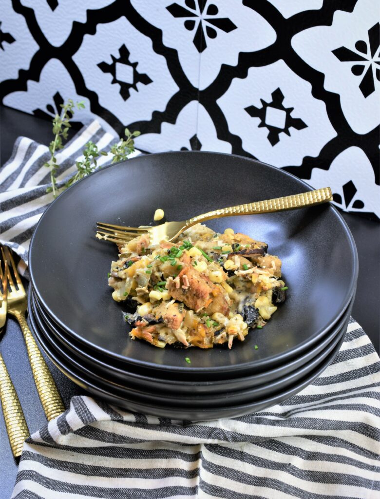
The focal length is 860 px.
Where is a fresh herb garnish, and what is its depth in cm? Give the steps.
Position in the image: (59, 137)
Edge pixels: (47, 191), (69, 99)
Span in the image = sqrt((69 - 47)^2 + (191 - 99)^2) = 95 px
Actual span ≈ 8.9 cm
Distance = focal length * actual span / span in the image = 860 * 8.9 / 95 = 80.6 cm
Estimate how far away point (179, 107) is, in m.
0.826
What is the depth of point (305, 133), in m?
0.767
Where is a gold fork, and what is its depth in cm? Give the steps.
Position in the image: (241, 209)
Edge pixels: (98, 237), (331, 193)
Span in the image = sqrt((331 - 98)^2 + (237 - 193)^2) = 237 px
Actual span ≈ 18.4 cm
Distance = focal length * actual span / span in the image = 860 * 18.4 / 237 = 66.8 cm
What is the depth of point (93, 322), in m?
0.603
